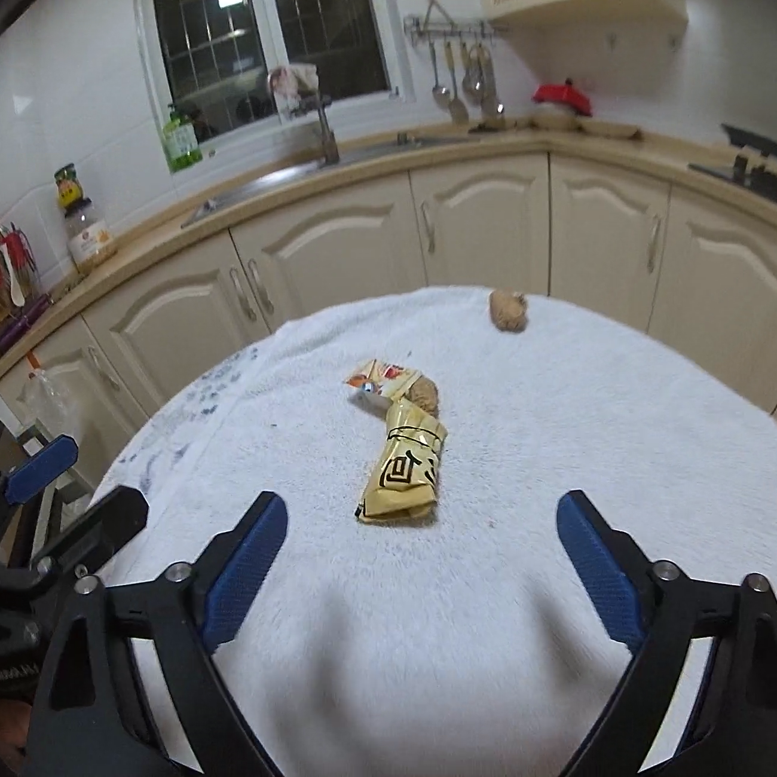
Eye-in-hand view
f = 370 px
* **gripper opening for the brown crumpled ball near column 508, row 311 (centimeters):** 3.2
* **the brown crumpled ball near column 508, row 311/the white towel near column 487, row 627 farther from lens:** brown crumpled ball
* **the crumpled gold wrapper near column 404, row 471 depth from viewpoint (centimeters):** 19.4
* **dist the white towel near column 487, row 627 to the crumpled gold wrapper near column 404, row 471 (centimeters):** 9.2
